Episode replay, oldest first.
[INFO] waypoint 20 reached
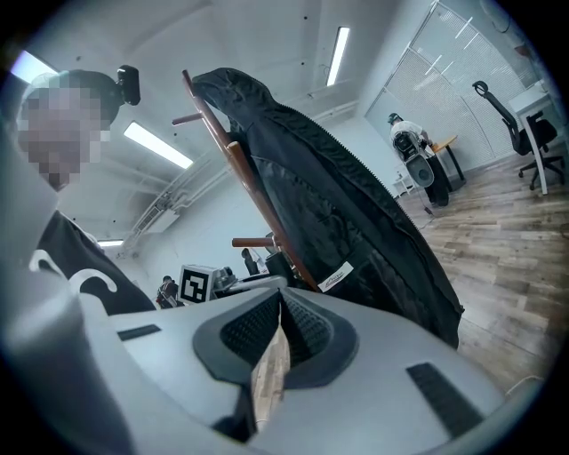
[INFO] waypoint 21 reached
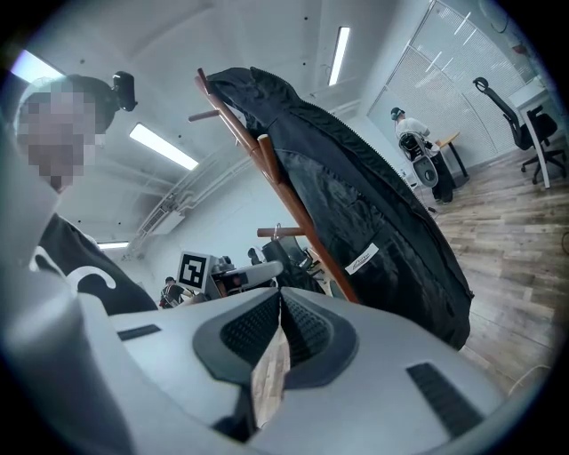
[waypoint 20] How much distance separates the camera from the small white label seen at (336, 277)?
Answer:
Roughly 6.6 inches.
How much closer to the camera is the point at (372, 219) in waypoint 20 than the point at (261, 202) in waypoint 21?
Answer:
115.5 inches.
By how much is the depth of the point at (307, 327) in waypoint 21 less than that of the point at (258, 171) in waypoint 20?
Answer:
6.1 inches.
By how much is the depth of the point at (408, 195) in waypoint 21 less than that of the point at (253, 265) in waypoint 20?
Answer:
80.7 inches.
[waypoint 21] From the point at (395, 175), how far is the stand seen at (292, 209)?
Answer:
Roughly 7.3 inches.
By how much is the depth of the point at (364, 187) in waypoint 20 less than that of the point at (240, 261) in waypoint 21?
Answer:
112.2 inches.
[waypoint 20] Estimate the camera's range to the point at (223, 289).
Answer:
Roughly 7.7 inches.
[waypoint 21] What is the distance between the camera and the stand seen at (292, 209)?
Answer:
Roughly 10.3 inches.
